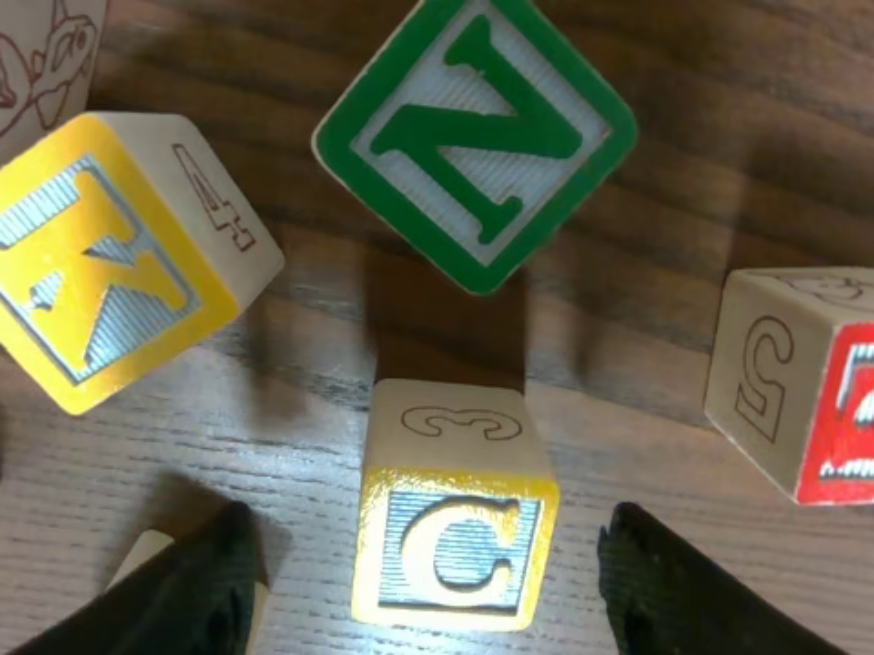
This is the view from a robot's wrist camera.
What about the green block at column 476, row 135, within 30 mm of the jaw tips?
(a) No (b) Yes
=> a
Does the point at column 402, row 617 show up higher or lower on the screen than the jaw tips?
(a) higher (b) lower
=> b
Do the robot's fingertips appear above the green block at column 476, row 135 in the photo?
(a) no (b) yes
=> a
